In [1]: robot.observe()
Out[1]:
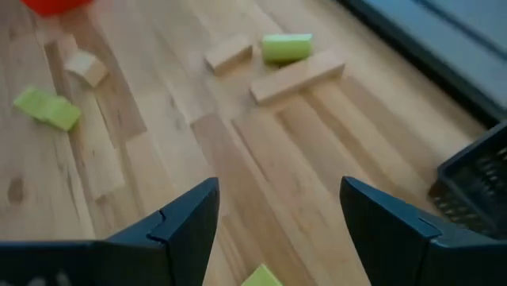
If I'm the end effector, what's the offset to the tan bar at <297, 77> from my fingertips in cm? 3.6 cm to the right, 2.1 cm up, 22.0 cm forward.
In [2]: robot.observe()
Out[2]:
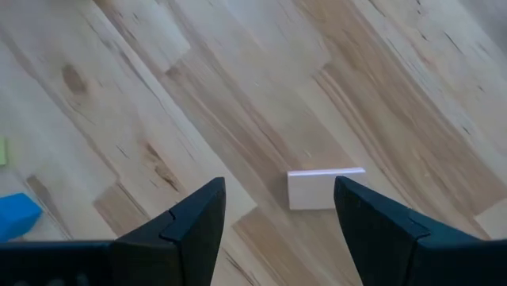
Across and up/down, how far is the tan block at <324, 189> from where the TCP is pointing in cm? 4.4 cm to the right, 5.4 cm down.
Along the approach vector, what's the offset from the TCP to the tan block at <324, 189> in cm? 8.8 cm.
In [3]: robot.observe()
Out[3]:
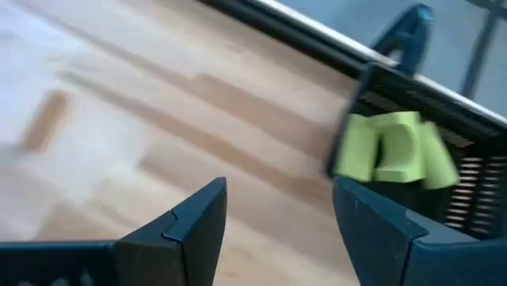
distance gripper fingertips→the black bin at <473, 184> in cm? 24.6 cm.
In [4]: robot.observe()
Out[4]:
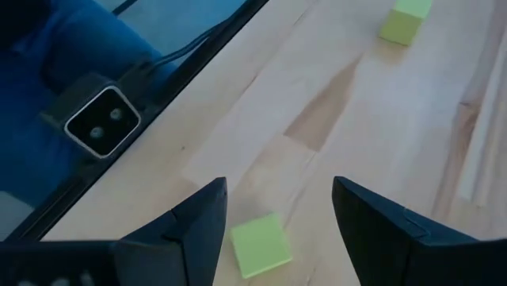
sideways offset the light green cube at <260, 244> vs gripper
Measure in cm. 1.0 cm to the left.
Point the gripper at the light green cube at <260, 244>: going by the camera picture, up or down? Down.
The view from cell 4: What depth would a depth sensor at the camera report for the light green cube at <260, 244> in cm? 16.3 cm.
